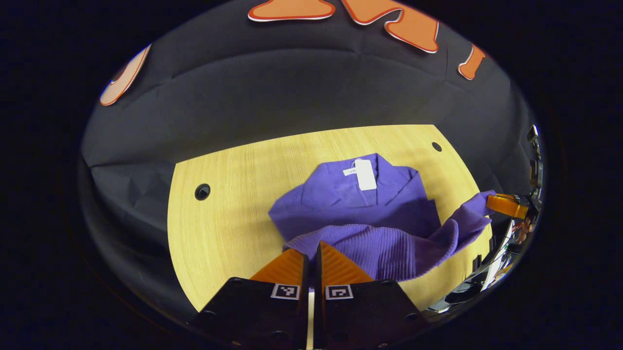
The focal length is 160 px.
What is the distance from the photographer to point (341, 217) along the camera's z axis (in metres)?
0.352

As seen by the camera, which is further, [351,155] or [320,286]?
[351,155]

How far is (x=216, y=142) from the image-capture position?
0.414 metres

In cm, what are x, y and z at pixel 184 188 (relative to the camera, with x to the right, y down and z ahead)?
(-41.3, 3.5, 38.5)

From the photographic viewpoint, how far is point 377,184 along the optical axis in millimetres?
400

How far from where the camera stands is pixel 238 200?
376 millimetres

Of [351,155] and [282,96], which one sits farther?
[351,155]

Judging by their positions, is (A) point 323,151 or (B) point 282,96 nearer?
(B) point 282,96

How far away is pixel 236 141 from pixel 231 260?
0.392 m

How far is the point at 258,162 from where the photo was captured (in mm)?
439

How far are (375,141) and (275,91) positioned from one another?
0.375m

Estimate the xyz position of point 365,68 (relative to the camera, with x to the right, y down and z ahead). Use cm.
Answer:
(13.1, -30.3, 26.9)

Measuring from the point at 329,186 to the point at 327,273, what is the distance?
1.029 ft

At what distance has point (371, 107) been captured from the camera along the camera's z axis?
0.426 m

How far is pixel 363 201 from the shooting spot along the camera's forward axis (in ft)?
1.234

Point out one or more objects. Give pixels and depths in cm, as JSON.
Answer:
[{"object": "purple garment", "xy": [360, 199], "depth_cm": 38.0}]

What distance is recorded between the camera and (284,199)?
0.375m

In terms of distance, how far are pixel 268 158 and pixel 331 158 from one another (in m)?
0.186
